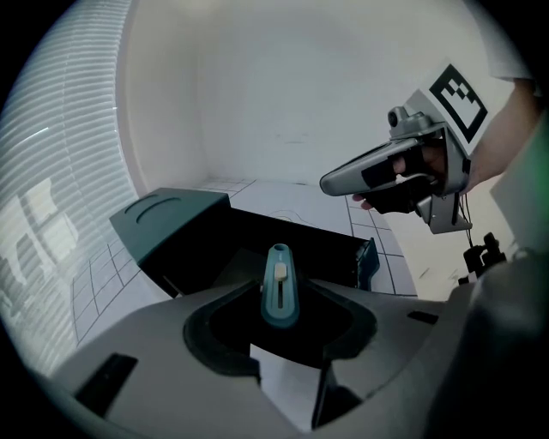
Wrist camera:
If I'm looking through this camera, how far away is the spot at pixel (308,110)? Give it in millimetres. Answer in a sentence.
The range from the camera to the spot at pixel (308,110) is 280 millimetres.

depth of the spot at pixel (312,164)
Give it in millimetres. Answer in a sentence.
The estimated depth of the spot at pixel (312,164) from the camera is 356 millimetres.

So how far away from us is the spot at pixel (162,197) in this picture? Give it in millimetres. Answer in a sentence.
The camera is separated from the spot at pixel (162,197) by 194 millimetres.

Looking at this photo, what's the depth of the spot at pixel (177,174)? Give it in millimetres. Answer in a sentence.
The spot at pixel (177,174) is at a depth of 362 millimetres.

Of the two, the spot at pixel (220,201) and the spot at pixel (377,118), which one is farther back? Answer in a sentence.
Between the spot at pixel (220,201) and the spot at pixel (377,118), the greater distance from the camera belongs to the spot at pixel (377,118).

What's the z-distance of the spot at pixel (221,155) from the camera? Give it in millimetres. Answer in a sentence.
From where the picture was taken, the spot at pixel (221,155) is about 437 millimetres away.

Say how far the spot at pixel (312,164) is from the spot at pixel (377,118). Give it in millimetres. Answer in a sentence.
The real-world distance between the spot at pixel (312,164) and the spot at pixel (377,118) is approximately 220 millimetres.

